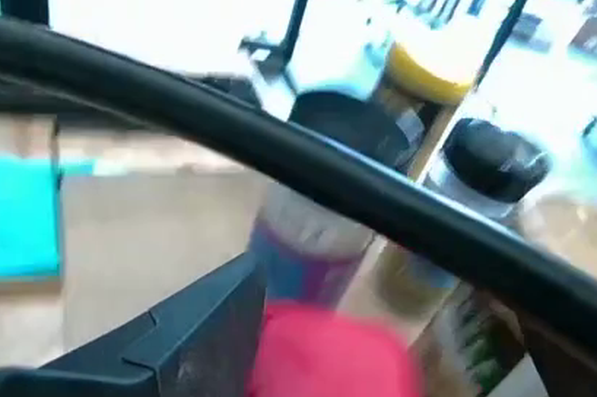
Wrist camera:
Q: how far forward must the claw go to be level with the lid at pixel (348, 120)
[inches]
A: roughly 2.2 in
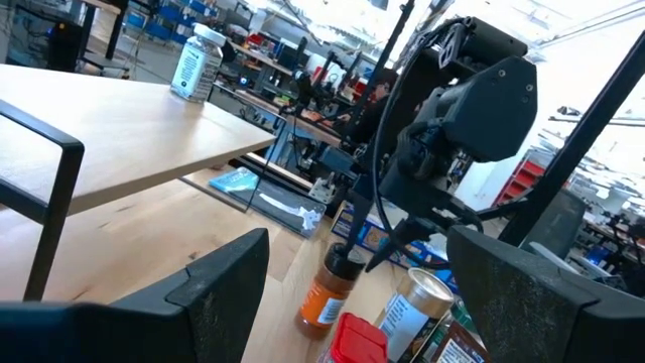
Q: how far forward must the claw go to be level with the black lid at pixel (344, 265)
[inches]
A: roughly 8.2 in
